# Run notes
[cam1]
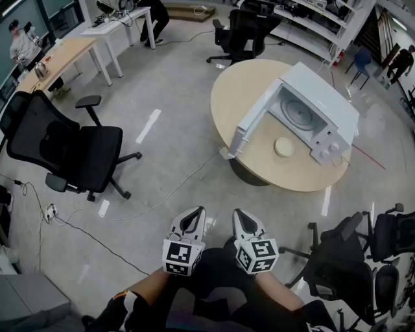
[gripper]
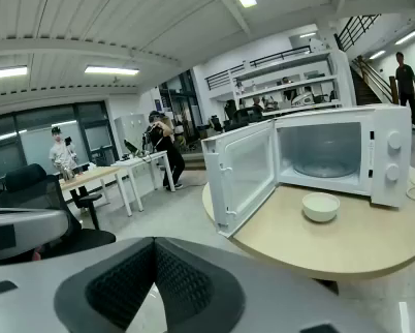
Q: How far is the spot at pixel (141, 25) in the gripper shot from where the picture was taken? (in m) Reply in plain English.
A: Maybe 1.80 m.
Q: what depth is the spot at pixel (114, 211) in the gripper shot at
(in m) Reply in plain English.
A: Its depth is about 2.31 m.
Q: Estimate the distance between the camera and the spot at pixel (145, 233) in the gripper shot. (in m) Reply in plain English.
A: Somewhere near 1.75 m.
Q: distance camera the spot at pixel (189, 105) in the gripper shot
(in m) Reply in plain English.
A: The camera is 5.75 m from the spot at pixel (189, 105) in the gripper shot.
